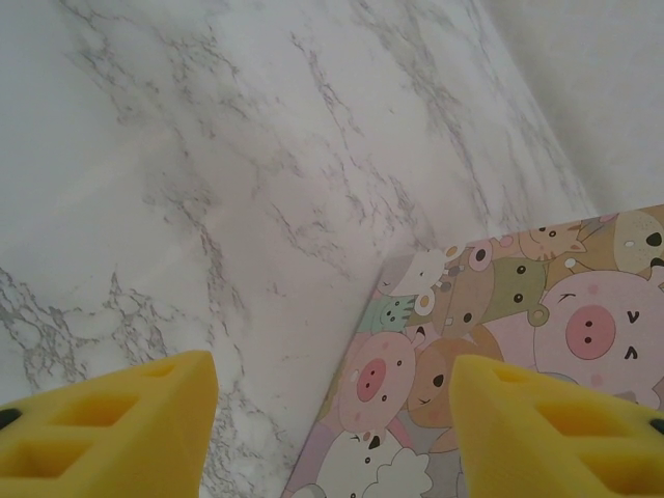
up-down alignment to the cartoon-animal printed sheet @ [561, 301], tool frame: 4 cm down.
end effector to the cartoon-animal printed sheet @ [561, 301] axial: 9 cm.
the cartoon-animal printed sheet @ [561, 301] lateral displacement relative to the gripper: 11 cm right.
